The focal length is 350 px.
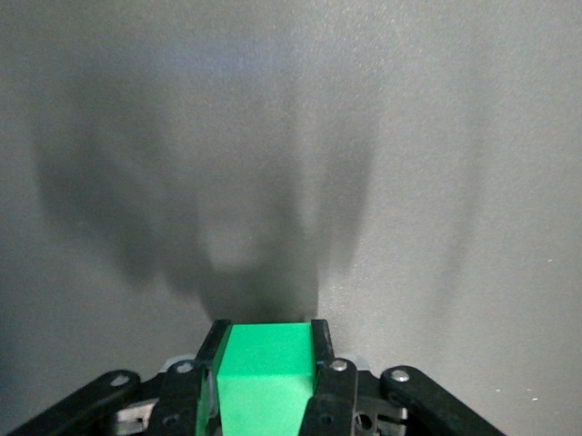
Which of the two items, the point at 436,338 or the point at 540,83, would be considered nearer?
the point at 540,83

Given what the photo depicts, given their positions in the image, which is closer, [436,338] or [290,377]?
[290,377]

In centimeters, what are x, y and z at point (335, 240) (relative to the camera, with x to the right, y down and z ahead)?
(1.9, 0.8, 16.1)

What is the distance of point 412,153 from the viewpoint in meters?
0.151

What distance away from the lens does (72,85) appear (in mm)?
137

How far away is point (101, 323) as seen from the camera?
16.7cm

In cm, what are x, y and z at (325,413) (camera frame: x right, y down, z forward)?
(0.8, 4.8, 8.7)

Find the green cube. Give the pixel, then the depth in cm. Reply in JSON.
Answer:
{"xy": [264, 377], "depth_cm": 12.0}

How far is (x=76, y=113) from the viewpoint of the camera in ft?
0.459

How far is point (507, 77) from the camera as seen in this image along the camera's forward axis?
144 mm

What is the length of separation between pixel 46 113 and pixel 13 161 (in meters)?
0.025

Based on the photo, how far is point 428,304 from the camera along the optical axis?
17.3 centimetres

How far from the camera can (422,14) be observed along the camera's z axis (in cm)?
13.6

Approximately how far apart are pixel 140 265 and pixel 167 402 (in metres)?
0.082

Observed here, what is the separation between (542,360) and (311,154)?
0.166 m

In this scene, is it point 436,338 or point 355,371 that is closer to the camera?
point 355,371

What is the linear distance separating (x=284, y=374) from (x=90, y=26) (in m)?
0.146

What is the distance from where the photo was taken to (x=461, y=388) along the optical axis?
18.9cm
